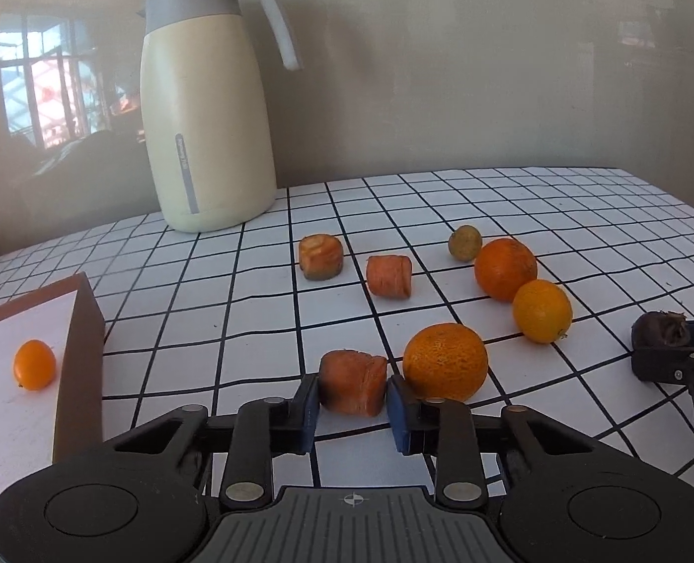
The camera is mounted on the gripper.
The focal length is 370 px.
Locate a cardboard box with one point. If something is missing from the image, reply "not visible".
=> 79,345
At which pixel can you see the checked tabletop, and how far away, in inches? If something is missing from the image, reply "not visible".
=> 578,211, 14.2 inches
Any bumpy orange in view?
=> yes
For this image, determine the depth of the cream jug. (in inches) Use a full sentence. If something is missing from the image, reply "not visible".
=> From the viewpoint of this photo, the cream jug is 11.9 inches away.
